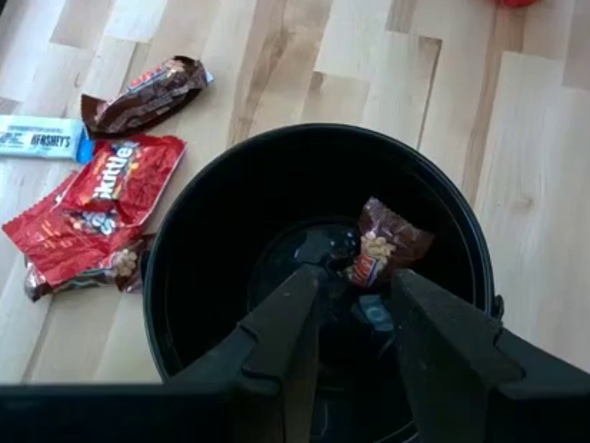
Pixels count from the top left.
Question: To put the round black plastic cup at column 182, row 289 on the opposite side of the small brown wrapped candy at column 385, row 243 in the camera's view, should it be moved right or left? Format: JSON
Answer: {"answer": "right"}

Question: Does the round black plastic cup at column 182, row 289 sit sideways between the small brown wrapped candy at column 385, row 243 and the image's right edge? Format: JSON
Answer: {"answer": "no"}

